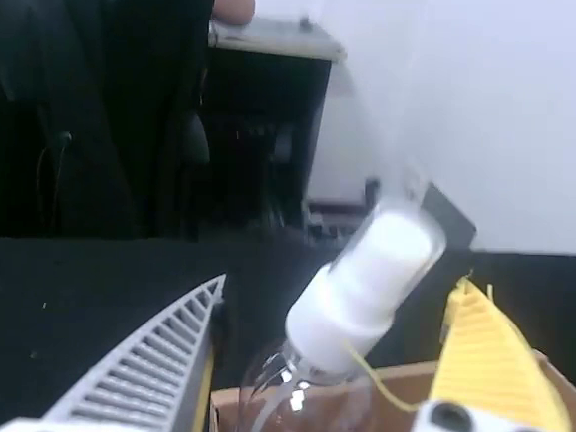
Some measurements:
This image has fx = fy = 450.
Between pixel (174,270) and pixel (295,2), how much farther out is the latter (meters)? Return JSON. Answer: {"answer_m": 1.185}
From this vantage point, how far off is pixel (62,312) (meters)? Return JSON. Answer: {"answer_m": 0.279}
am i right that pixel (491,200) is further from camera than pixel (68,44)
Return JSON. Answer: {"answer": true}
